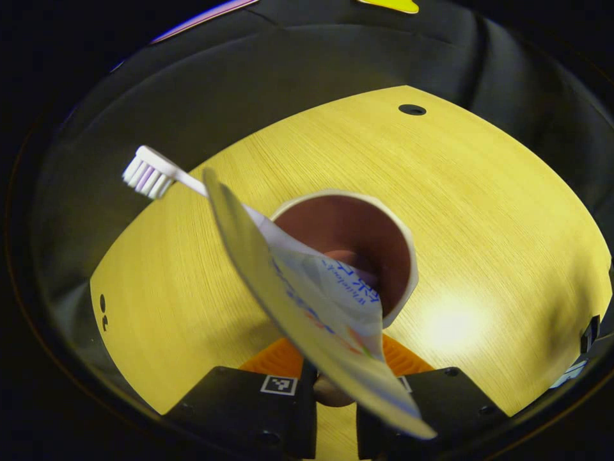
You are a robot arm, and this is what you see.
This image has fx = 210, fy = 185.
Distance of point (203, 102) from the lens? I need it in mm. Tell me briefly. The camera is separated from point (203, 102) by 216 millimeters.
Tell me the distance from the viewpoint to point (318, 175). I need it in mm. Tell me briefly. The distance from the camera to point (318, 175) is 252 millimeters.
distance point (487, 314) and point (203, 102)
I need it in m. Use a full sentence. The actual distance between point (487, 314) and point (203, 102) is close to 0.461 meters.
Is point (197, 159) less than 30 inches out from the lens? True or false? true
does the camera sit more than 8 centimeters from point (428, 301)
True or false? true
